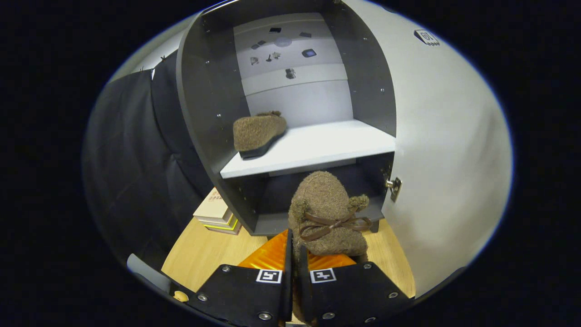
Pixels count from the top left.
Order the table located at (204, 254) and pixel (221, 180) by distance to the camera: which is closest?
1) pixel (221, 180)
2) the table located at (204, 254)
1

Next, the distance between the shoe cabinet located at (214, 91) and the table located at (204, 254).
1) 55.6 inches
2) 13.7 inches
3) 21.8 inches
4) 34.8 inches
3

How far into the scene is pixel (371, 120), counting from the camera?
1) 27.1 inches
2) 12.6 inches
3) 58.1 inches
2

What is the range offset of pixel (224, 225) behind the shelf located at (317, 148)?
1) 3.1 inches
2) 1.5 inches
3) 6.5 inches
4) 0.7 inches
3

How much deeper does the shoe cabinet located at (214, 91) sit in the image than pixel (403, 159)?
1) 0.5 inches
2) 0.3 inches
3) 0.9 inches
4) 1.6 inches
4

In the actual world, pixel (224, 225) is how far from the shelf located at (317, 148)?
1) 3.4 inches
2) 7.4 inches
3) 34.0 inches
4) 15.8 inches
4

What is the distance between the camera and pixel (169, 187)?
1) 41.4 inches
2) 26.9 inches
2

